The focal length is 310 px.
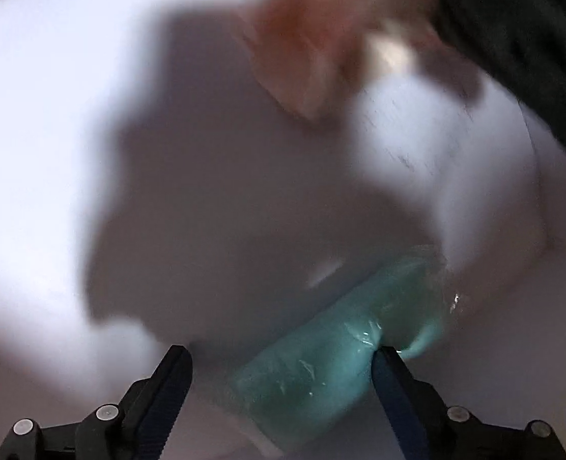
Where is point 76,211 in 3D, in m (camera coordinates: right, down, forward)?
(-0.081, -0.009, 0.104)

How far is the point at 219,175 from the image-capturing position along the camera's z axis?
4.49 inches

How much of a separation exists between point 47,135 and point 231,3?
0.095 meters

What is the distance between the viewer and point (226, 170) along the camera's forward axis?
0.375 ft

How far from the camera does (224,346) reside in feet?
0.395

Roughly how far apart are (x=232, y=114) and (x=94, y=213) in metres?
0.066

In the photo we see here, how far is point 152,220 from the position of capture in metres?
0.111

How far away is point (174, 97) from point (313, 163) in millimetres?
60

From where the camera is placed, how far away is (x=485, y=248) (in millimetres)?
142

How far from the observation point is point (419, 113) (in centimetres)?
12.8

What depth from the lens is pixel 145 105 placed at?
0.107 meters

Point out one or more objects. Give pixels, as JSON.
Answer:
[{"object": "drawer", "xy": [7, 140]}]

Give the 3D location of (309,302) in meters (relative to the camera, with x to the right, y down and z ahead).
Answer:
(0.011, 0.030, 0.125)

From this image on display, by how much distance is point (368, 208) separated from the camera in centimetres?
12.7

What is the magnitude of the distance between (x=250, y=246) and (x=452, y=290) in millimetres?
102
